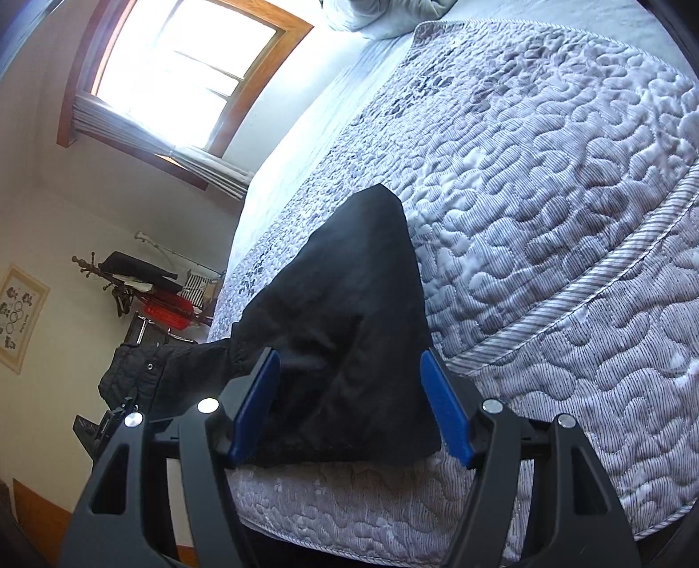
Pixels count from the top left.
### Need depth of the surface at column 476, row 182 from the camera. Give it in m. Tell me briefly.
Approximately 0.200 m.

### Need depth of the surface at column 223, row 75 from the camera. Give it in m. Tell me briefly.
Approximately 1.525 m.

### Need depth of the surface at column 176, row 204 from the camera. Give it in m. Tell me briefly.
Approximately 2.242 m.

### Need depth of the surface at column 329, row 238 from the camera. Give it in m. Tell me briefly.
Approximately 0.235 m.

